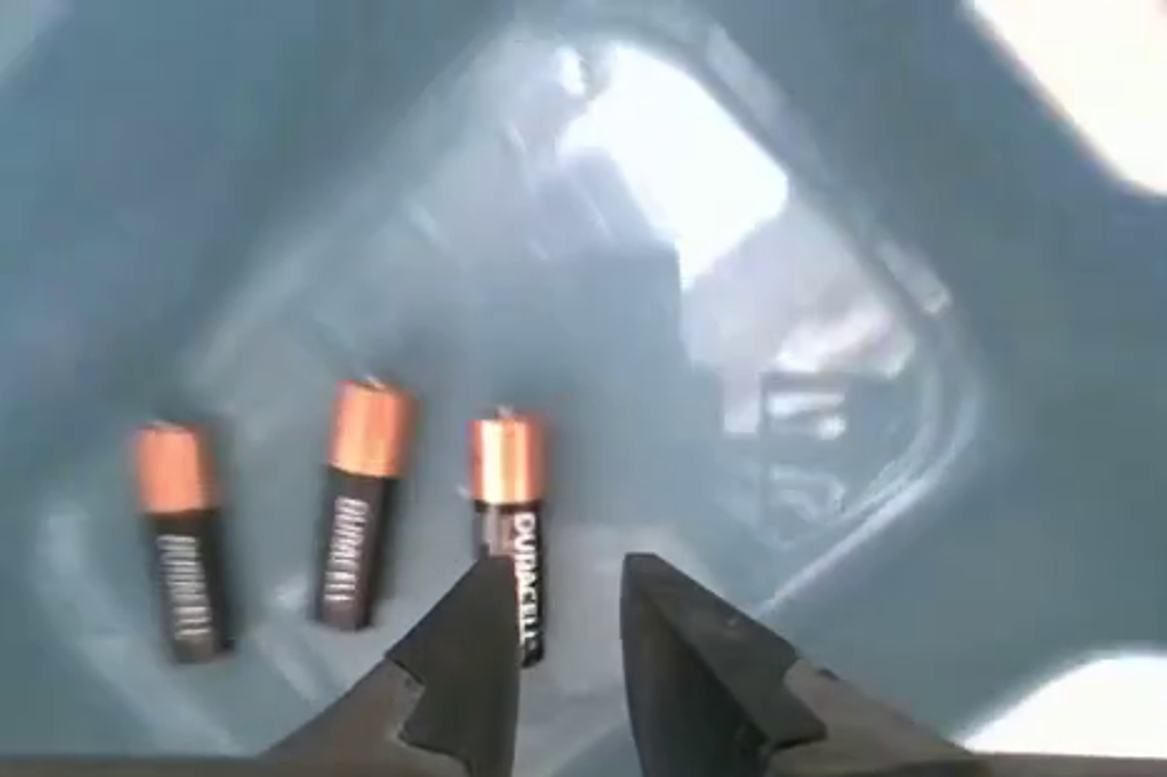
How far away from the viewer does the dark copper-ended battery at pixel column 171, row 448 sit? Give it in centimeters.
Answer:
16.2 cm
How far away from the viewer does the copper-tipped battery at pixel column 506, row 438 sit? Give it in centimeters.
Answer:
15.2 cm
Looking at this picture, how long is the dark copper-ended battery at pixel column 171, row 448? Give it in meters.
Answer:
0.050 m
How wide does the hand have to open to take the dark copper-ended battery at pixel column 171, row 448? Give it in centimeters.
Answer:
1.4 cm
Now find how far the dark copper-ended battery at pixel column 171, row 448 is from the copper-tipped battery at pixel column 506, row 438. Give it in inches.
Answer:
2.6 in
